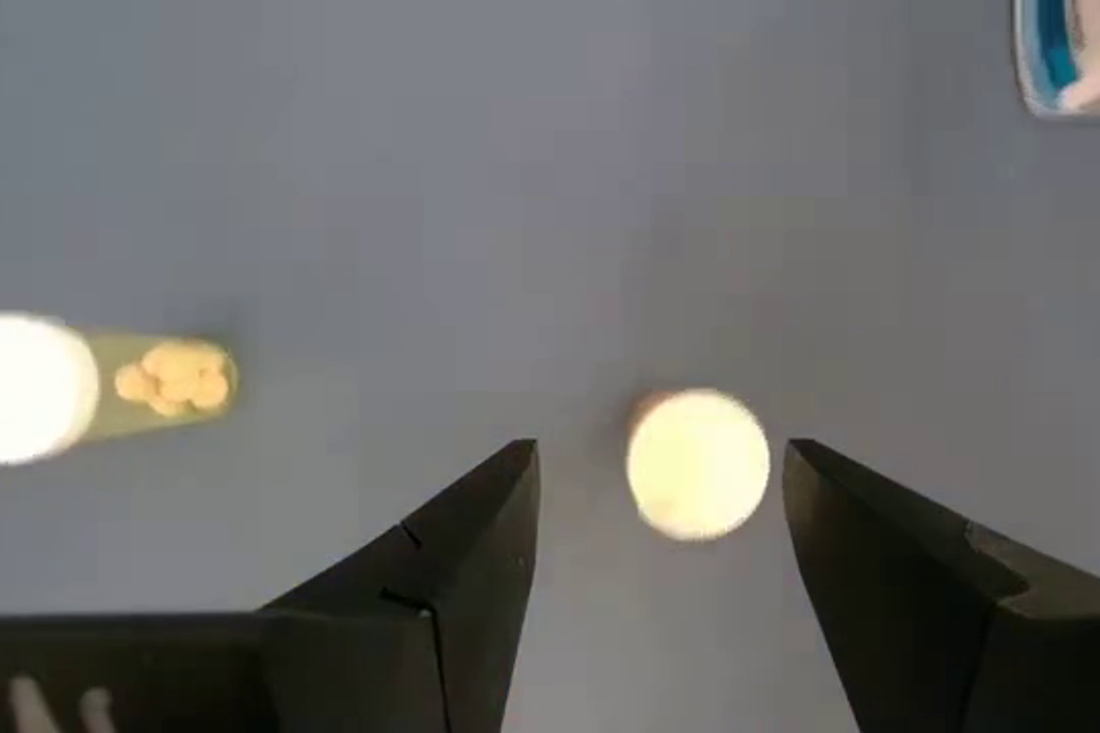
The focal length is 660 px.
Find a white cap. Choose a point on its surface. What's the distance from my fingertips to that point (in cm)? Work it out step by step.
Where the fingertips would meet: pixel (679, 474), depth ≈ 10.9 cm
White cap: pixel (33, 367), depth ≈ 11.9 cm
Ahead = object depth - fingertip depth = 11.9 - 10.9 = 1.0 cm
Right of the fingertips ≈ -11.7 cm
Down from the fingertips ≈ -1.8 cm
Straight-line distance = √(ahead² + right² + down²) = √(1.0² + (-11.7)² + (-1.8)²) = 11.9 cm
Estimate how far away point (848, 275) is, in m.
0.183
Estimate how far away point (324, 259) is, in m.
0.180
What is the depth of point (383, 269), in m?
0.180
